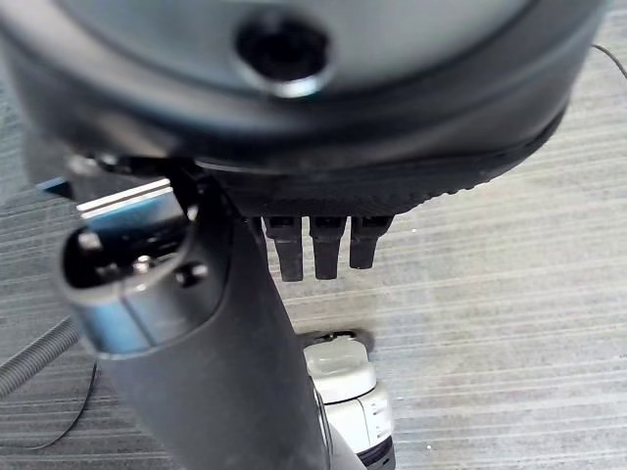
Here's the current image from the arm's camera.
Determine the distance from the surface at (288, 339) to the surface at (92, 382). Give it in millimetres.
928
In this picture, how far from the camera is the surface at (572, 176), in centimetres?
55.5
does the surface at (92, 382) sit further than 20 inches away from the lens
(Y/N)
Y
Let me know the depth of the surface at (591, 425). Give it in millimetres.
480
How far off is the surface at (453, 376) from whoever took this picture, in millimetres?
546
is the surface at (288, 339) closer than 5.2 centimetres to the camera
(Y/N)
N
